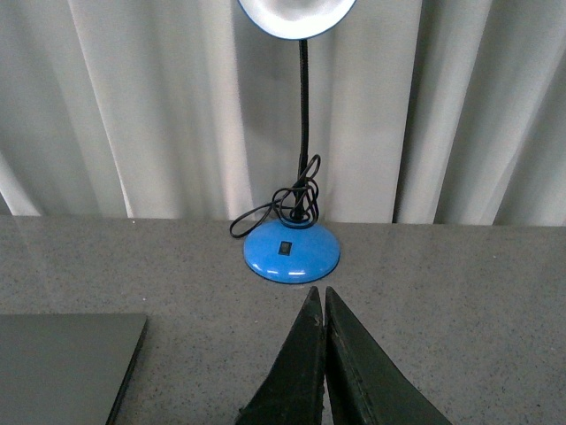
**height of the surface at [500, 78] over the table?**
Its height is 0.233 metres.

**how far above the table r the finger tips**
The tips are 0.250 metres up.

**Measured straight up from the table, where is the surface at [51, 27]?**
Its height is 0.281 metres.

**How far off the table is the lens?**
It's 0.322 metres up.

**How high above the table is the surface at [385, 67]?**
Its height is 0.246 metres.

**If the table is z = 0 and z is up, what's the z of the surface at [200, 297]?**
Its height is 0.000 metres.

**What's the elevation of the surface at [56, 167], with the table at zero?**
Its height is 0.076 metres.

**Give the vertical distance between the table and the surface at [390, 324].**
Its height is 0.000 metres.

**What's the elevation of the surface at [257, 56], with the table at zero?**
Its height is 0.254 metres.

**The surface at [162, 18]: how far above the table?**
Its height is 0.294 metres.

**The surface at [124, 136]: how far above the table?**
Its height is 0.146 metres.

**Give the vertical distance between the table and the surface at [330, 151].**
It's 0.125 metres up.

